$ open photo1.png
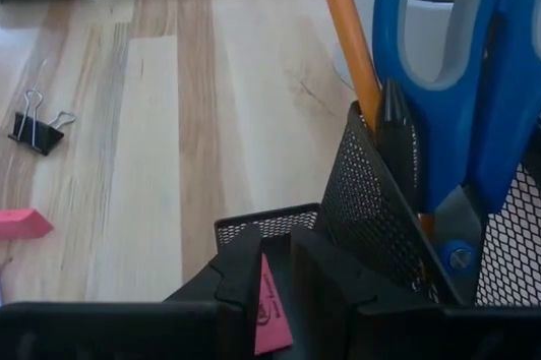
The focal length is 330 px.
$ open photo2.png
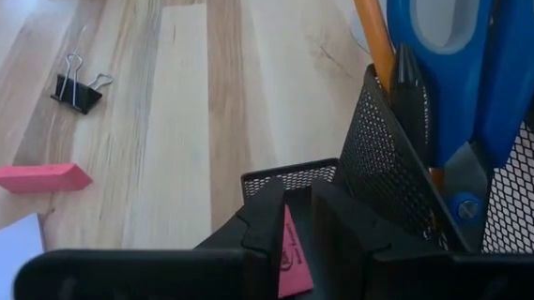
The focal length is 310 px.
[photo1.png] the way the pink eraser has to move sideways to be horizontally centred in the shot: right.
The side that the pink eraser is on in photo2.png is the left.
